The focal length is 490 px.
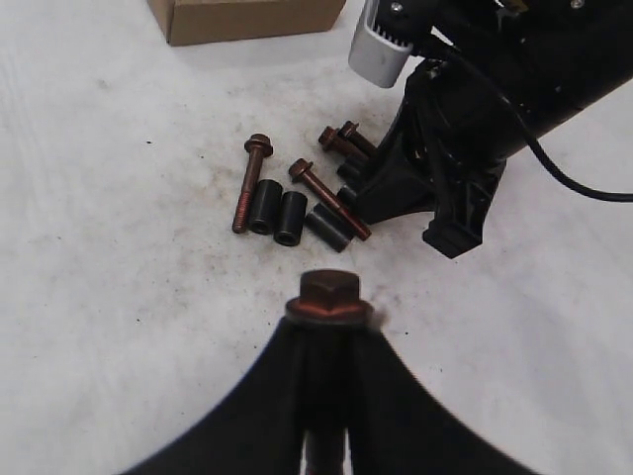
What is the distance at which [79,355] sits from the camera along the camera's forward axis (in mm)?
252

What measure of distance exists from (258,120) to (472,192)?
7.36 inches

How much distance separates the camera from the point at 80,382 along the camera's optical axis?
0.807ft

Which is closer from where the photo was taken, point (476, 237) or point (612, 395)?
point (476, 237)

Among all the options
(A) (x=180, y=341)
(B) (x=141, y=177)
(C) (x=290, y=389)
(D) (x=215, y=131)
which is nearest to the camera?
(C) (x=290, y=389)

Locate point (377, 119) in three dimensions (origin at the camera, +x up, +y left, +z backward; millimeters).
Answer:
(82, -51, -413)

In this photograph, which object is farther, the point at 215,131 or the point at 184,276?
the point at 215,131

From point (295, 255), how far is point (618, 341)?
26.3 centimetres

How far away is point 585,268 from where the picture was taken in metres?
0.41

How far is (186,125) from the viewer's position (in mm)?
344

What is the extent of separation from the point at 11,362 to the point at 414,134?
240 mm

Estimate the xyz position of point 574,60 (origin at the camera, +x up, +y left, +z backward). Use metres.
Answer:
(0.066, -0.108, -0.209)

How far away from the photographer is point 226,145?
34.7cm

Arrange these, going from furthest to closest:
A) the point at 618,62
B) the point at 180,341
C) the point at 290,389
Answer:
the point at 180,341
the point at 618,62
the point at 290,389

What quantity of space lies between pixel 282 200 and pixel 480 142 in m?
0.14

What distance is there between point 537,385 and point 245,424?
1.050 ft

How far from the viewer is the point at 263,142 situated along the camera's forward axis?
1.117 ft

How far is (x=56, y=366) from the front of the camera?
246 millimetres

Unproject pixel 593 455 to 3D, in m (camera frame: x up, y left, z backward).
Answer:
(-0.157, -0.182, -0.323)

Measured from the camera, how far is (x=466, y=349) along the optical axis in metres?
0.33

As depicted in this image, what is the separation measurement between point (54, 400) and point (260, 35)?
30.4 cm

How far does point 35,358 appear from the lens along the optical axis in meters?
0.24

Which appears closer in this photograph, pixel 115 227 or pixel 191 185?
pixel 115 227
